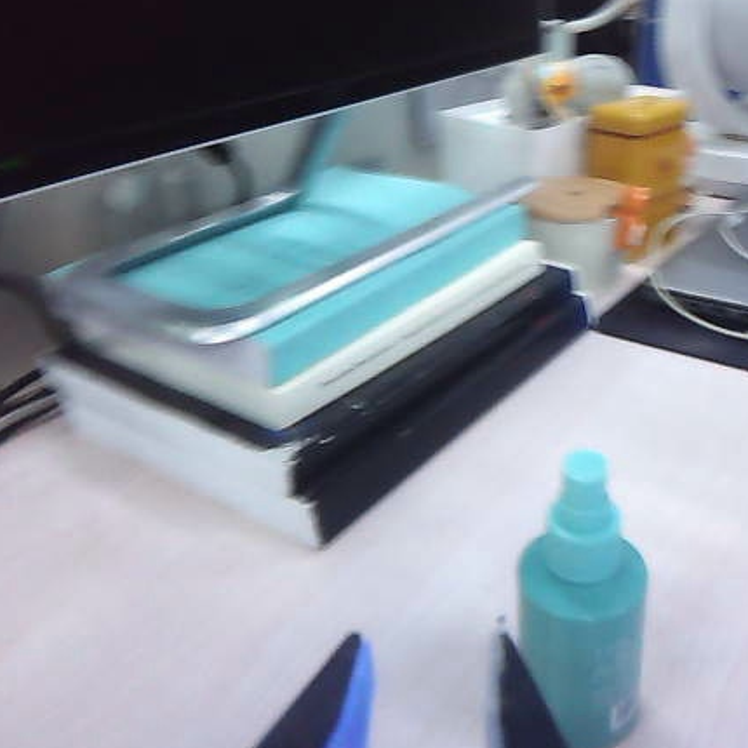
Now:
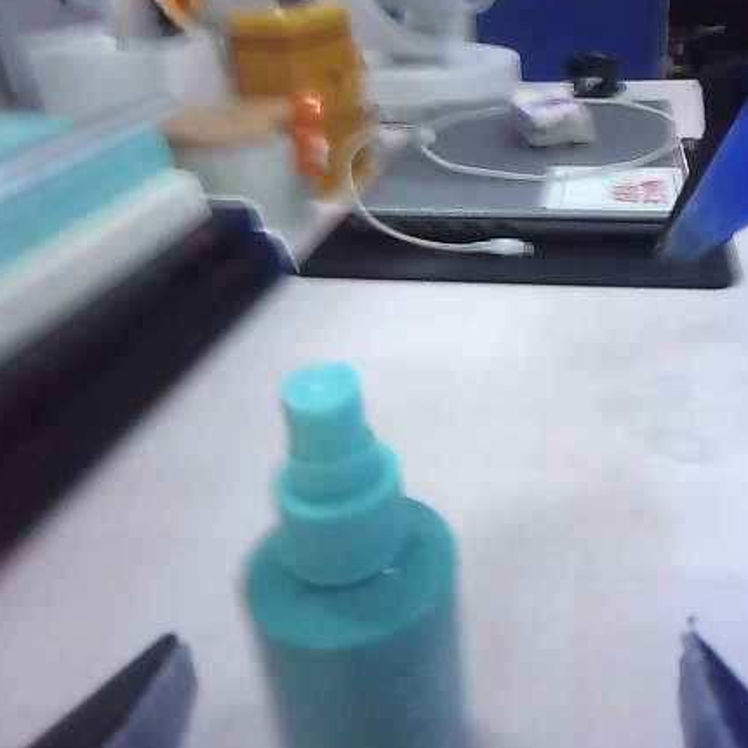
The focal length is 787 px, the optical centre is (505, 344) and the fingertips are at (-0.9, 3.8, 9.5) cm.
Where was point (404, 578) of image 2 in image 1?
[611, 590]
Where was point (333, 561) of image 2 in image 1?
[572, 567]
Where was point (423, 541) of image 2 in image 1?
[628, 571]
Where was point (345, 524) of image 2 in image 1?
[582, 548]
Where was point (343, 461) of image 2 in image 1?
[588, 512]
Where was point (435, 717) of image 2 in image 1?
[612, 681]
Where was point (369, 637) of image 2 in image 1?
[583, 618]
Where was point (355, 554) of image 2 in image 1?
[585, 567]
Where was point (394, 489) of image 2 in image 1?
[615, 535]
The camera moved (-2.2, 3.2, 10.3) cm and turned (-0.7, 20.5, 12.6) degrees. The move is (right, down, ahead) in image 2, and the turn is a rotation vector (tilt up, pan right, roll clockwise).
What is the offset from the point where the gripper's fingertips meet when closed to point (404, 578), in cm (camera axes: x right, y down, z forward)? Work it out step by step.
Match in image 1: (611, 590)
Lens distortion: small
With the camera's turn undone = (611, 590) rotated by (0.7, -20.5, -12.6) degrees = (379, 583)
Shift in x = 379 − 404 = -25 px
Pixels from centre = 379 − 505 = -126 px
Depth = (focal length × move right − pixels from centre × move ahead) ÷ shift = (787 × (-2.2) − (-126) × 10.3) ÷ (-25) = (-1731.4 − (-1297.8)) ÷ (-25) = -433.6 ÷ (-25) = 17.3 cm
Right of the camera = (x − centre x) × depth ÷ focal length = (404 − 505) × 17.3 ÷ 787 = -2.2 cm
Down from the camera = (y − centre y) × depth ÷ focal length = (578 − 344) × 17.3 ÷ 787 = 5.1 cm
Offset = (right, down, depth) − fingertips = (-2.2, 5.1, 17.3) − (-0.9, 3.8, 9.5) = (-1.3, 1.3, 7.8) cm
Between the fingers? no
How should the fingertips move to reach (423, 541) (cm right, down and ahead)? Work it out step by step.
Match in image 1: (628, 571)
Lens distortion: small
With the camera's turn undone = (628, 571) rotated by (0.7, -20.5, -12.6) degrees = (392, 559)
Shift in x = 392 − 423 = -31 px
Pixels from centre = 392 − 505 = -113 px
Depth = (focal length × move right − pixels from centre × move ahead) ÷ shift = (787 × (-2.2) − (-113) × 10.3) ÷ (-31) = (-1731.4 − (-1163.9)) ÷ (-31) = -567.5 ÷ (-31) = 18.3 cm
Right of the camera = (x − centre x) × depth ÷ focal length = (423 − 505) × 18.3 ÷ 787 = -1.9 cm
Down from the camera = (y − centre y) × depth ÷ focal length = (541 − 344) × 18.3 ÷ 787 = 4.6 cm
Offset = (right, down, depth) − fingertips = (-1.9, 4.6, 18.3) − (-0.9, 3.8, 9.5) = (-1.0, 0.8, 8.8) cm
Between the fingers? no
